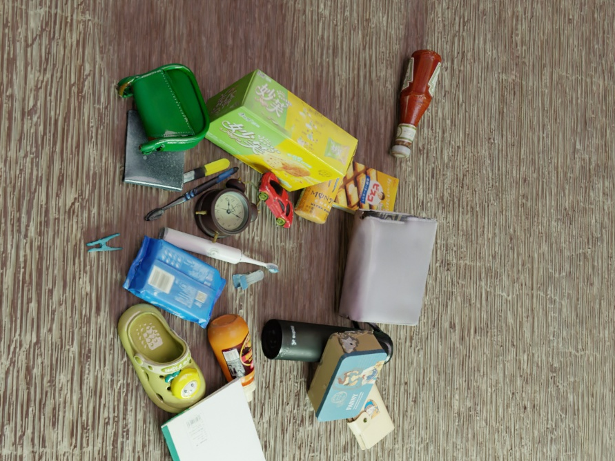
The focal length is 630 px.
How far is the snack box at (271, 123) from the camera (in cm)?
100.9
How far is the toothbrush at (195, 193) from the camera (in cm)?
102.4
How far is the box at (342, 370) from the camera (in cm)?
107.4
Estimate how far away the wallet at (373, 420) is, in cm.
117.0
